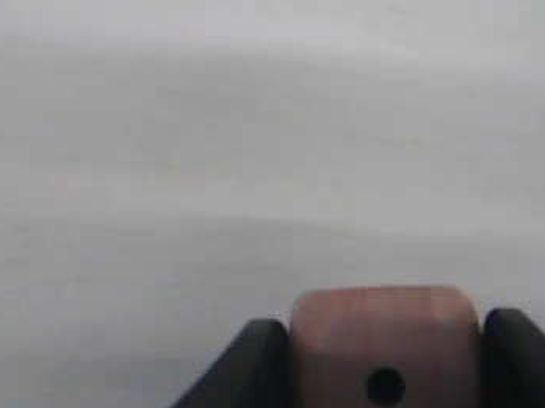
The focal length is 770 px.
By my estimate, the surface at (x=328, y=210) is 7.5 inches from the camera.
The distance from the surface at (x=379, y=182) to the surface at (x=328, y=210) is 0.6 inches.
By my estimate, the surface at (x=267, y=210) is 7.5 inches from the camera.
